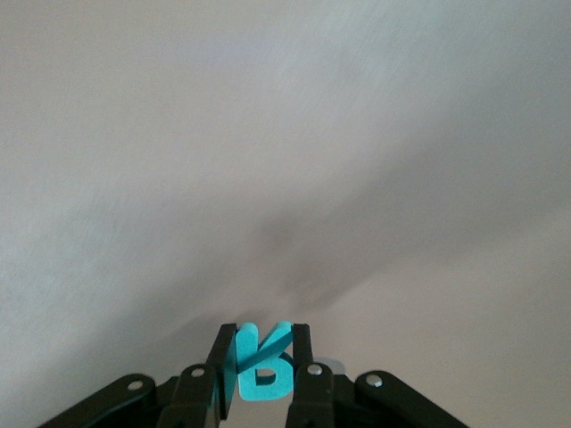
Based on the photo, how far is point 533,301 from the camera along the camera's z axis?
22.2 centimetres

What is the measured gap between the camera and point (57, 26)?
172mm

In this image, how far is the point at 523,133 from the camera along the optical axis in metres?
0.200

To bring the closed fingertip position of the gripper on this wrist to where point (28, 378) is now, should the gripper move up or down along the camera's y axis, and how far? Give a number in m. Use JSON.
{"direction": "down", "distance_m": 0.039}

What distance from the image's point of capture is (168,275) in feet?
0.659

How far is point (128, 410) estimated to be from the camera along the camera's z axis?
100 mm

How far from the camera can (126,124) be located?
18.3cm

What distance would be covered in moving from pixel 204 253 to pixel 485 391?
21.0cm

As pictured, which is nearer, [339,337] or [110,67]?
[110,67]

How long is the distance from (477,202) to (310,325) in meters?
0.125

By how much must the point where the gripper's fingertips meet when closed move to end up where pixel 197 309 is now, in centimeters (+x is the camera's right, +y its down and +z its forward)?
(-4.3, -0.3, 4.2)

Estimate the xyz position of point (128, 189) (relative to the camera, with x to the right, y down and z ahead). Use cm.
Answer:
(-8.8, -1.4, 19.0)

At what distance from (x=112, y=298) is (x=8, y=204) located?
7.6 cm

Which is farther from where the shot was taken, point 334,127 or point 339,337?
point 339,337

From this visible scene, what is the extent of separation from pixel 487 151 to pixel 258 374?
0.176 meters

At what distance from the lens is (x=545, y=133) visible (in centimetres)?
20.1

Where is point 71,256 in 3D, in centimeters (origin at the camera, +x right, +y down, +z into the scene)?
(-12.3, 2.3, 19.5)

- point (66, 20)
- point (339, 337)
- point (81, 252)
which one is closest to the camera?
point (66, 20)

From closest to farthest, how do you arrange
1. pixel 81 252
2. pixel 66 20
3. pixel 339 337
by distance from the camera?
pixel 66 20 < pixel 81 252 < pixel 339 337

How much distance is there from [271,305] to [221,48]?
0.482 ft

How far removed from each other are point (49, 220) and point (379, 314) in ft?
0.657

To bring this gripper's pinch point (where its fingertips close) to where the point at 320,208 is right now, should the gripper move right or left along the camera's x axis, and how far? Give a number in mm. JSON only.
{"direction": "right", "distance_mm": 30}

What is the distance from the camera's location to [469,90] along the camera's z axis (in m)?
0.193

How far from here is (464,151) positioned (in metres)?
0.199

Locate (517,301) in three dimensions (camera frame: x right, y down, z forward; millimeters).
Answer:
(148, 56, 221)

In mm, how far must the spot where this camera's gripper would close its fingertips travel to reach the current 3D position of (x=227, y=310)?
51
